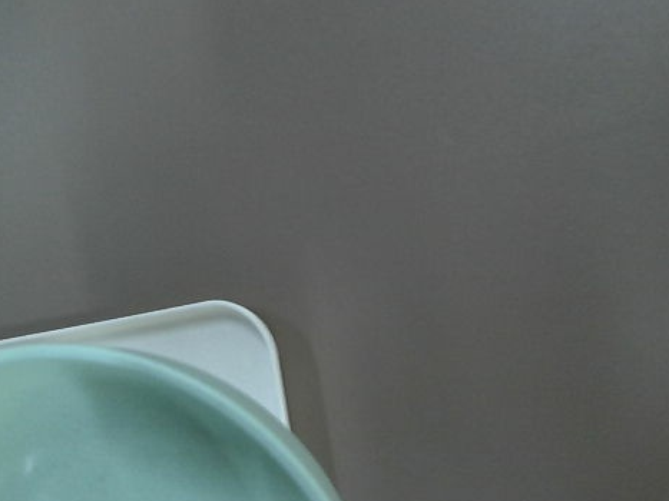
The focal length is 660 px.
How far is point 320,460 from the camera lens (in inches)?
13.41

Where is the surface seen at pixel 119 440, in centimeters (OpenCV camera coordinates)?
(-6.5, 5.7, 19.6)

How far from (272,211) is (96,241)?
0.380 ft

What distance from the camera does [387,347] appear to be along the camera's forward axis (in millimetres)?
332

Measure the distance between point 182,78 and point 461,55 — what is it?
156 mm

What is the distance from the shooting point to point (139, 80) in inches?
15.18

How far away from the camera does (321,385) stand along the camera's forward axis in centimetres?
34.2

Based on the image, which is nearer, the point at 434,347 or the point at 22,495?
the point at 22,495

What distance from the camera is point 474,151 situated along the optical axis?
1.056 feet

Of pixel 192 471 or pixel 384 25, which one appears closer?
pixel 192 471

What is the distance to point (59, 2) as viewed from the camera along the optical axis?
407 millimetres

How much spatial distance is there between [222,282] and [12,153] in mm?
171

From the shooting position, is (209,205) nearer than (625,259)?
No

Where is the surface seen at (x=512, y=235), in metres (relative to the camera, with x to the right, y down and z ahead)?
(0.083, -0.007, 0.315)

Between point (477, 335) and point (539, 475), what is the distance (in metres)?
0.070

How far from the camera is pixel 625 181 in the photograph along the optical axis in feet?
0.985

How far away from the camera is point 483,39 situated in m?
0.323

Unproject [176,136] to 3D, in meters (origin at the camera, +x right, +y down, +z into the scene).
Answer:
(-0.090, -0.065, 0.376)

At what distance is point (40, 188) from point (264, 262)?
6.28 inches

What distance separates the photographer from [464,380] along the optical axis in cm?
31.9

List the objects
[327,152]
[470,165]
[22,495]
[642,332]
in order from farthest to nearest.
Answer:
1. [327,152]
2. [470,165]
3. [642,332]
4. [22,495]

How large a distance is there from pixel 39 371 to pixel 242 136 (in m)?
0.200

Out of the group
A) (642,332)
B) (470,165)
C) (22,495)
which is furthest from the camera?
(470,165)
